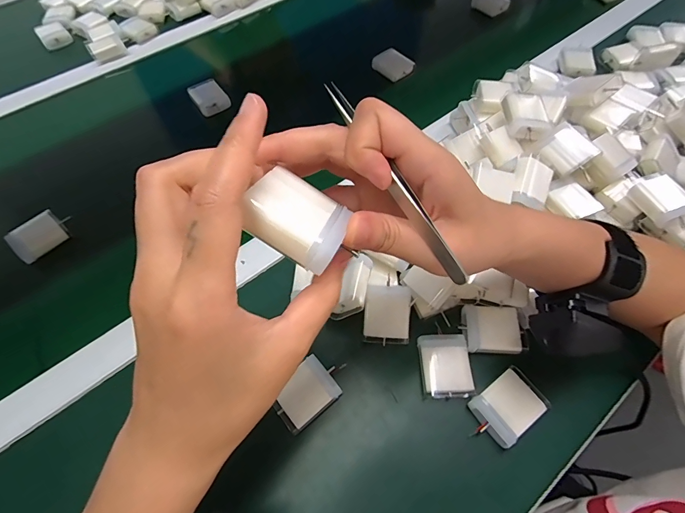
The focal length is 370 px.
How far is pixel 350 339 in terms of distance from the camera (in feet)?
1.124

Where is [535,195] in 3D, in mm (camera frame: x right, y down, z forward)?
(189, -60, 362)

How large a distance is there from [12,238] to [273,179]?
0.387m

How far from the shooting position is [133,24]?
59.4 centimetres

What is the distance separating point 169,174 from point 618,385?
380mm

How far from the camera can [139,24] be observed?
59.5 cm

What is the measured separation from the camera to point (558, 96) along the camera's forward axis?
0.407m

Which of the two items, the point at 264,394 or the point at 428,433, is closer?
the point at 264,394

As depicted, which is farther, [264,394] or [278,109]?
[278,109]

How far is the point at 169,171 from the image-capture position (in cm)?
14.4

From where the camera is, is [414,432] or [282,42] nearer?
[414,432]

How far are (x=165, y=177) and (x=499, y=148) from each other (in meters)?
0.345

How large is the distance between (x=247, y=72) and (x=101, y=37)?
69.5 cm

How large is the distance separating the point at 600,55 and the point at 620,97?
0.170m

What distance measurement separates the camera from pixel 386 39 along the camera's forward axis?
51.44 inches

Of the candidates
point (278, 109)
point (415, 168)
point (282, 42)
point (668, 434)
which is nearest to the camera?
point (415, 168)

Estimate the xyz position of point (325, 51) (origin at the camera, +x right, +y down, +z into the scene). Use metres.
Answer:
(-0.058, -0.717, 1.278)

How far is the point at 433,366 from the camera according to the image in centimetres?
31.8

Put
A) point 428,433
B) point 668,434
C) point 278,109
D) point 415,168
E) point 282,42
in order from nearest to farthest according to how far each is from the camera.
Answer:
point 415,168
point 428,433
point 668,434
point 282,42
point 278,109

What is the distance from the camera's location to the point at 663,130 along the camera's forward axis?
1.370ft

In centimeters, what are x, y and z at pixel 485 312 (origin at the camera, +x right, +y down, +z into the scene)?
(13.0, 5.1, 33.9)

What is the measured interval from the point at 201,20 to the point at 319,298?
25.79 inches

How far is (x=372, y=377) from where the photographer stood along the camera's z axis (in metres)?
0.332
